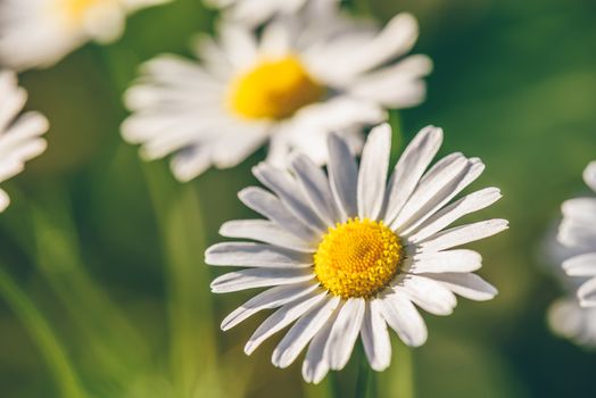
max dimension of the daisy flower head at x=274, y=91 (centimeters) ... 5.4
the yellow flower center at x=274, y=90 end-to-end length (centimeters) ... 1.5
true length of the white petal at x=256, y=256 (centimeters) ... 1.4
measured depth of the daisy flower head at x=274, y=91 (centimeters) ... 23.1
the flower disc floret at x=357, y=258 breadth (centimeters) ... 1.2
